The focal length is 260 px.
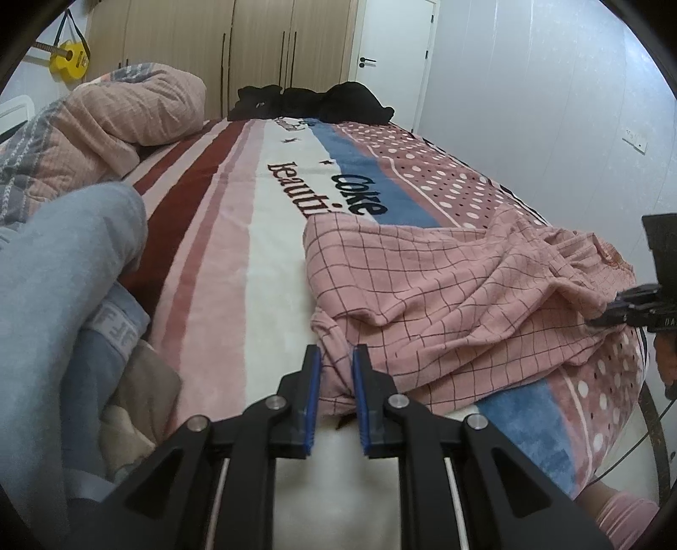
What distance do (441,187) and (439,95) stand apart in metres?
2.528

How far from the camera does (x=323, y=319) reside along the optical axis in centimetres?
14.0

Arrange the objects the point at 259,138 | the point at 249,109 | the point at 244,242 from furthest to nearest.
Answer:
the point at 249,109 > the point at 259,138 > the point at 244,242

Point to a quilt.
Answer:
(127,114)

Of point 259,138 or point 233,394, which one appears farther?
point 259,138

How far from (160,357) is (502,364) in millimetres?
233

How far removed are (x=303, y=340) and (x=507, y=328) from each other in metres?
0.139

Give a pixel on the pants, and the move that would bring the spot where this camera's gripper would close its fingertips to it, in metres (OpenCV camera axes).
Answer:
(444, 292), offset (0.074, -0.030, 0.036)

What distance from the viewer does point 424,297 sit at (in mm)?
163

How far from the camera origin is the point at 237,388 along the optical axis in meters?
0.140

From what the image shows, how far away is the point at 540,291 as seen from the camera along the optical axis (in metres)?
0.154

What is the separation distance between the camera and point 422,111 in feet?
7.659

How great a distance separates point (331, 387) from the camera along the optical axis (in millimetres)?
119

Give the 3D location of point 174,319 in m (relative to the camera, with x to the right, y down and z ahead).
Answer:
(-0.121, 0.026, 0.166)

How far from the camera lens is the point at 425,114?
2.296 m

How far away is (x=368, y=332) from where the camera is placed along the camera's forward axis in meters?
0.147

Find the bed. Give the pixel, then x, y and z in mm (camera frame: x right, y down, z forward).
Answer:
(271, 271), at (-56, -12, 219)

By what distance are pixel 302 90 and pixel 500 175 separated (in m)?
1.615

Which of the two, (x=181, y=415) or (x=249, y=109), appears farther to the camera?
(x=249, y=109)

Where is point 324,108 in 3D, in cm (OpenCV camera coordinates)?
(-4.5, -67.8, 83.3)
